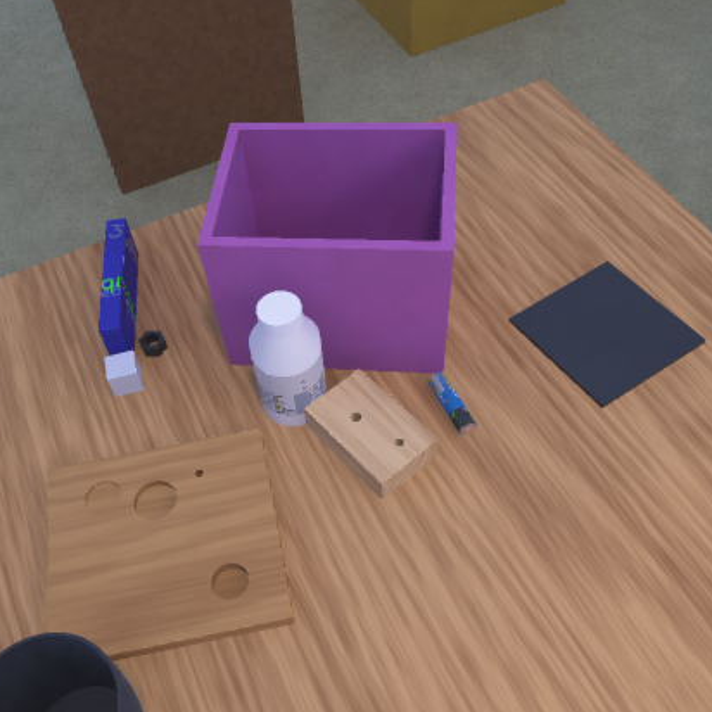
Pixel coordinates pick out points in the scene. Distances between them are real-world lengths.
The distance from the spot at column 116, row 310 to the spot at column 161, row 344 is 5 centimeters.
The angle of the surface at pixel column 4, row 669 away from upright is 1 deg.
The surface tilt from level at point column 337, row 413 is 0 deg.
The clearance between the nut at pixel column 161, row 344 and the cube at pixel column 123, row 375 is 1 centimeter.
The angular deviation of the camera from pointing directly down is 38 deg.
